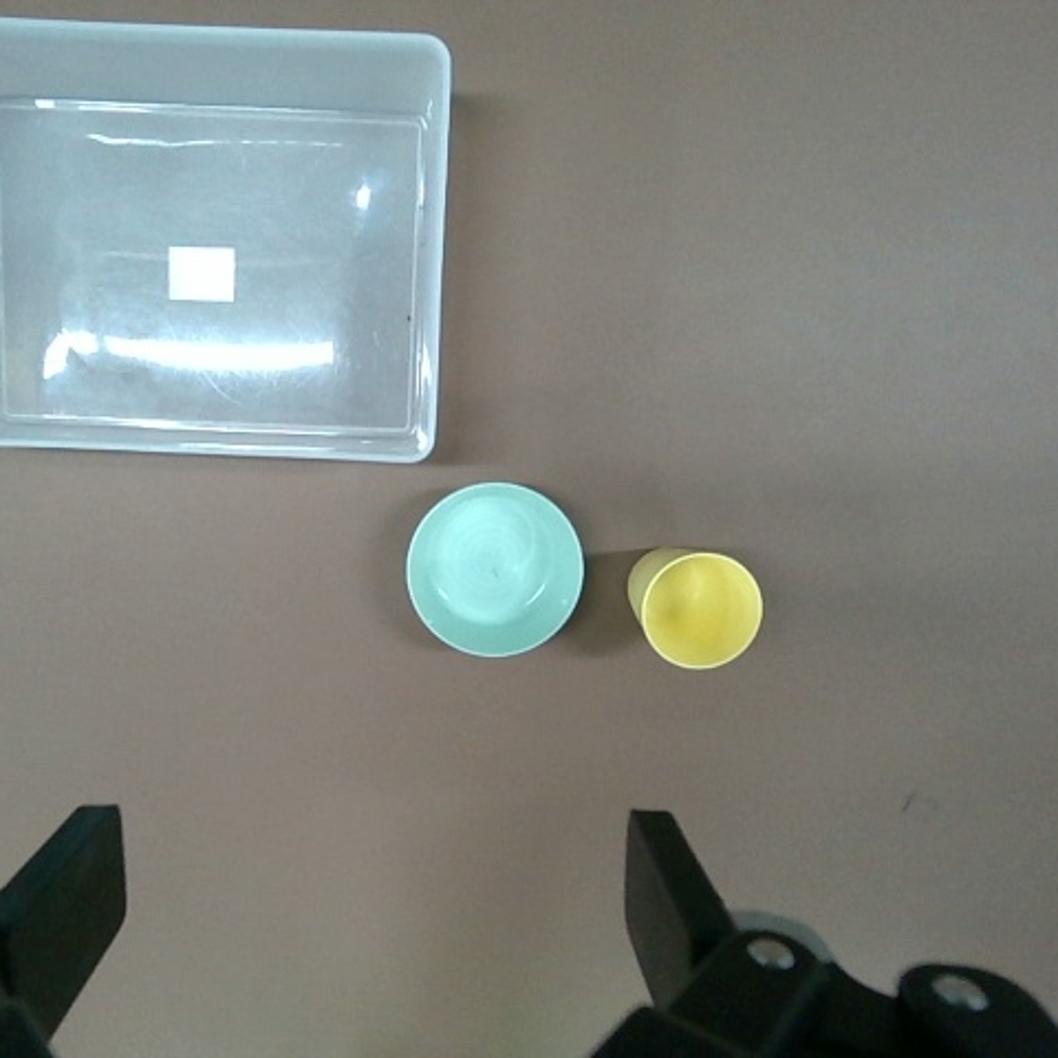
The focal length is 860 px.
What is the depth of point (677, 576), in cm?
56.4
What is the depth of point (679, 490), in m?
0.610
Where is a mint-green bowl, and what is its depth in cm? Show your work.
Pixel: (497, 552)
Edge pixels: (406, 569), (583, 569)
Size in the image = 583 - 406 = 177 px
Real size ≈ 12.2 cm
Depth = focal length * real size / size in the image = 860 * 12.2 / 177 = 59.3 cm
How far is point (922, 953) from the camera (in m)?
0.660
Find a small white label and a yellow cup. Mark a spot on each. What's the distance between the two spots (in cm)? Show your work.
Small white label: at (197, 270), depth ≈ 58.6 cm
Yellow cup: at (697, 605), depth ≈ 56.5 cm
Difference in the image plane ≈ 40.7 cm
Depth difference = 58.6 - 56.5 = 2.1 cm
Total distance = sqrt(difference in the image plane^2 + depth difference^2) = sqrt(40.7^2 + 2.1^2) = 40.8 cm
